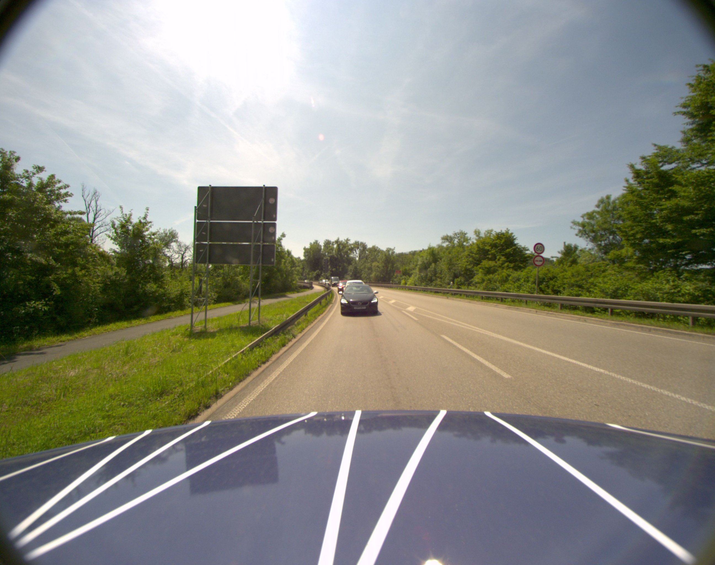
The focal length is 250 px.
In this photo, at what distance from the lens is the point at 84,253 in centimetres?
1055

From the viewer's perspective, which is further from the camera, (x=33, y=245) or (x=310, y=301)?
(x=310, y=301)

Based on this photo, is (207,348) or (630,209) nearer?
(207,348)

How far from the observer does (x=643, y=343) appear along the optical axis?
20.4ft

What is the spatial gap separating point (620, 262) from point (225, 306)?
22.0 m

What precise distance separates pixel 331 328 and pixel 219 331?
3.76m

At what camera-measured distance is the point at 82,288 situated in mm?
10547

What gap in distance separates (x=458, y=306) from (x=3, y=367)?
58.3 feet

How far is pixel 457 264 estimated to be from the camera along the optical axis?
26.3 m

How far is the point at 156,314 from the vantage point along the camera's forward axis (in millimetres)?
13994

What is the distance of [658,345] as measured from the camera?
6013mm

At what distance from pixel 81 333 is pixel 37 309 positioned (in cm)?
152

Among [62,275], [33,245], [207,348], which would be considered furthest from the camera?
[62,275]

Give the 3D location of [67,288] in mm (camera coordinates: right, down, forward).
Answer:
(-11790, 137, 10175)

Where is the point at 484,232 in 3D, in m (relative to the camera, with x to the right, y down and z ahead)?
(15.79, -6.58, 31.52)

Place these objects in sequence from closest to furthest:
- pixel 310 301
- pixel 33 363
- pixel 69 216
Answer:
pixel 33 363, pixel 69 216, pixel 310 301

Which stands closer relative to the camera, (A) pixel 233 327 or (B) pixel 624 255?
(A) pixel 233 327

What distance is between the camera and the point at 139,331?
10564mm

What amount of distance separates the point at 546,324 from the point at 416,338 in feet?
17.3

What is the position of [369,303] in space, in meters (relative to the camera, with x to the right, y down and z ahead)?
(0.47, 0.81, 11.34)

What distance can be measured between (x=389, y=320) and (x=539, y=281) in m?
11.0

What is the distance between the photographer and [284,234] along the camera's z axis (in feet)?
87.6

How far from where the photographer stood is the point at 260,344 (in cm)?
577
